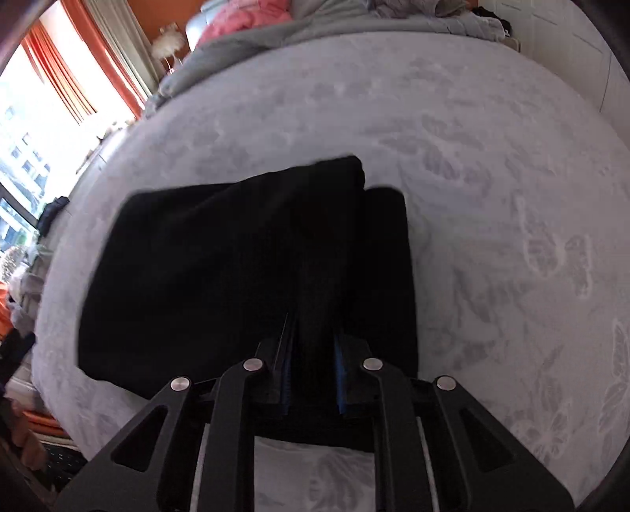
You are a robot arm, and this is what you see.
Which is farther away in this picture, the surface at (190, 389) or the black pants at (236, 268)? Tell me briefly.
Farther: the black pants at (236, 268)
hey which is further back, the surface at (253, 184) or the surface at (116, 195)
Tell me briefly.
My answer is the surface at (116, 195).
So how far away from us is the surface at (317, 279) in this picture? (Unit: mm) No need to be exact. Tell me briefly.
Roughly 124 millimeters from the viewpoint.
